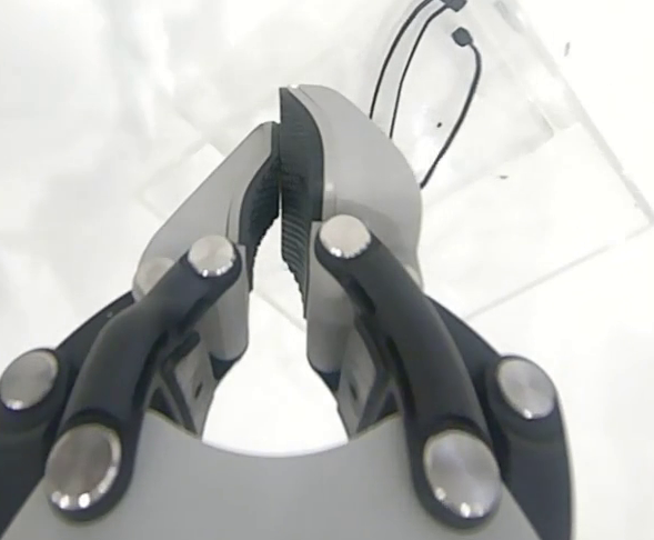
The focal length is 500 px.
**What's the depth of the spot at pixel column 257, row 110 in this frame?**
around 5.6 inches

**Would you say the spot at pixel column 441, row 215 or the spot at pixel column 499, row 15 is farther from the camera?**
the spot at pixel column 441, row 215

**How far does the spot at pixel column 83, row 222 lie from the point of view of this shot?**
around 6.6 inches

